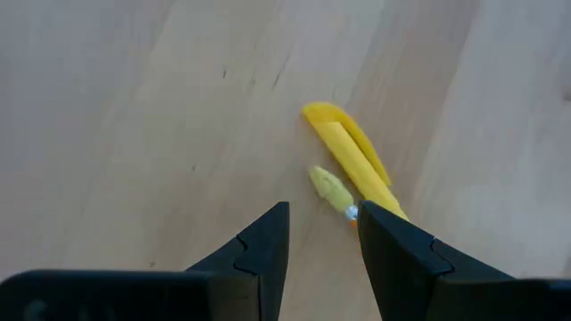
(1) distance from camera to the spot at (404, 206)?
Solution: 14.9 cm.
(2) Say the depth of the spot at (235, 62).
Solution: 13.9 cm.
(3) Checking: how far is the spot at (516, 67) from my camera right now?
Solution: 15.8 cm.
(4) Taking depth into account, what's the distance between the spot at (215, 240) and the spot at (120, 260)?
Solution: 4.2 cm.
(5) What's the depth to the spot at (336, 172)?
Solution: 14.4 cm.
